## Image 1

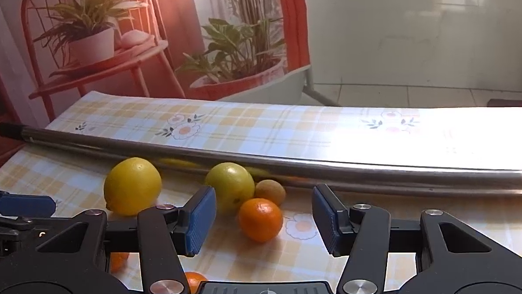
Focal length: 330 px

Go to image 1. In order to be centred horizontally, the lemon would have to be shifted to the right.
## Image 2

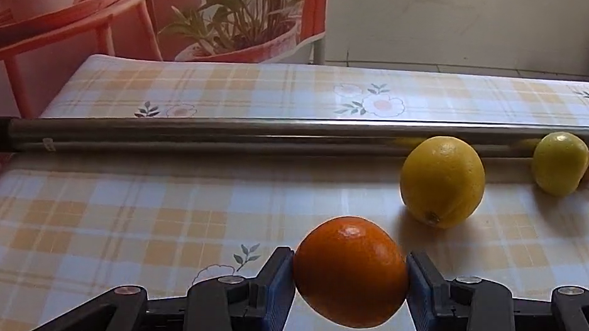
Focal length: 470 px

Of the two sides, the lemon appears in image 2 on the right.
